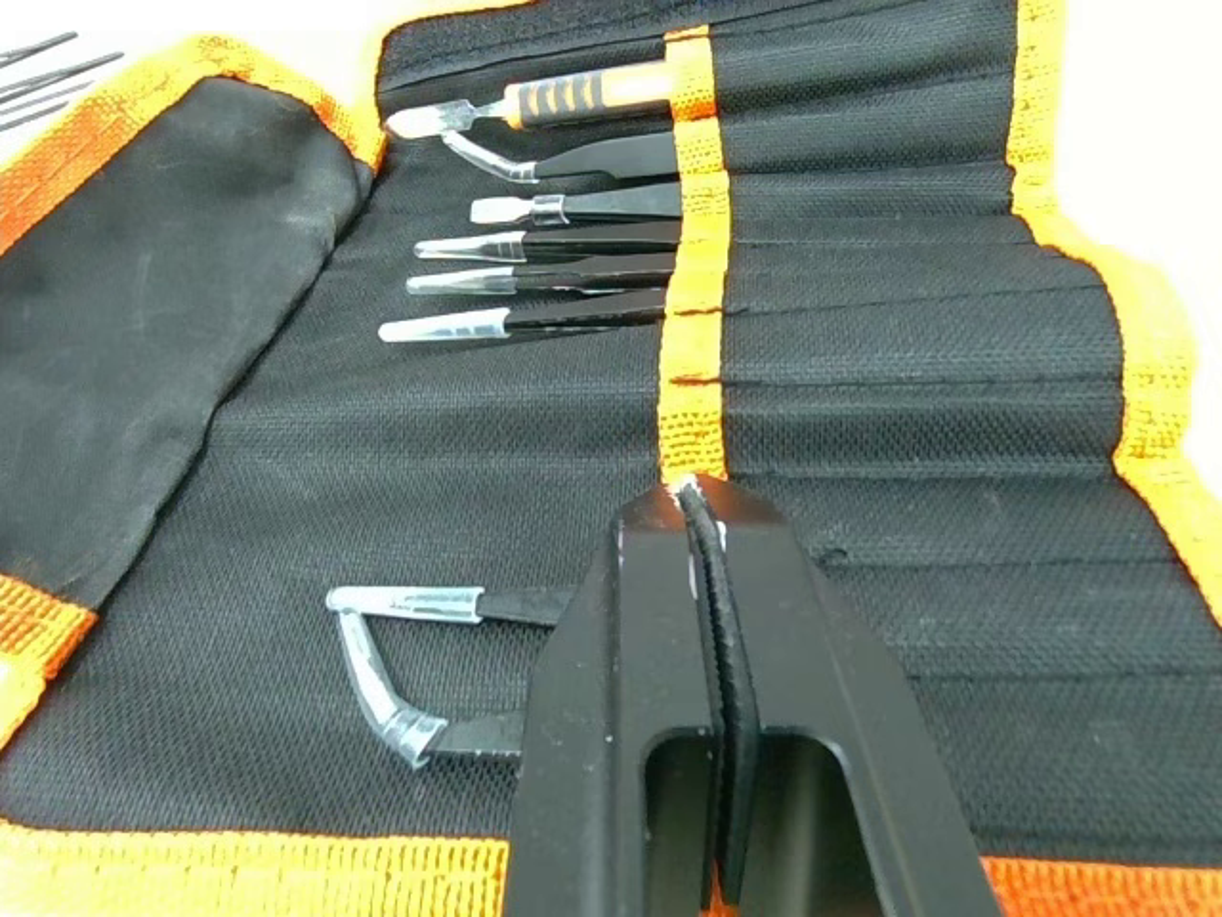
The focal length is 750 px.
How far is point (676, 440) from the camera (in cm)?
11.8
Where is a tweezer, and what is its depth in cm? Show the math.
Location: (652, 201)
Edges: (470, 211), (680, 200)
Size in the image = sqrt((680 - 470)^2 + (211 - 200)^2) = 210 px
Real size ≈ 4.9 cm
Distance = focal length * real size / size in the image = 750 * 4.9 / 210 = 17.5 cm
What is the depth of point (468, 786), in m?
0.091
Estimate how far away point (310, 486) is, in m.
0.127
